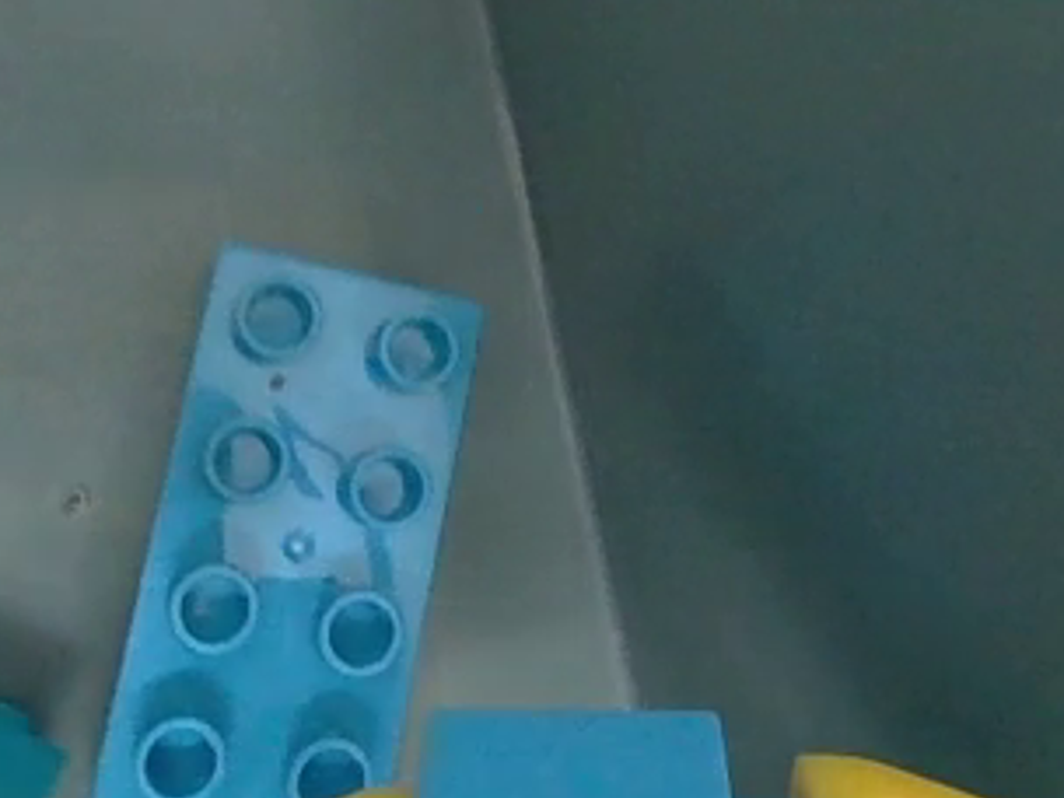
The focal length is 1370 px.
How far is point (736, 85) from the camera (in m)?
0.130
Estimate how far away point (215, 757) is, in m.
0.146
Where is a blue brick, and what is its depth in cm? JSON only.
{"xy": [257, 712], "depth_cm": 14.9}
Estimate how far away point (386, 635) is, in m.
0.154
